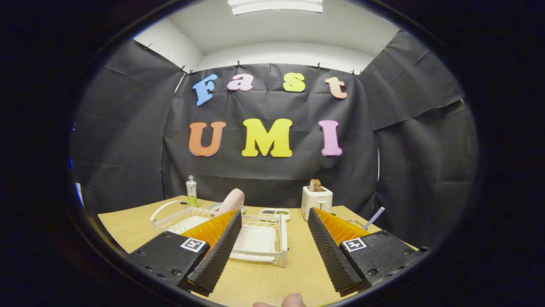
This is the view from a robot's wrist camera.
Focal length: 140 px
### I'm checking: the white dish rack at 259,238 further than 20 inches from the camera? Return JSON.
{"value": false}

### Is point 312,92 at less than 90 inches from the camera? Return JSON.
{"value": true}

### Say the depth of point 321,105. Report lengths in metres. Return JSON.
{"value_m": 1.004}

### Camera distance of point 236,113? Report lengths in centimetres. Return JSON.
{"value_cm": 94.8}

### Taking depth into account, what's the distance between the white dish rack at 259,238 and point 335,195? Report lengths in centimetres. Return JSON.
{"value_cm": 72.5}

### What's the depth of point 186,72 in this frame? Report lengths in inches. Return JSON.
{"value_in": 36.3}

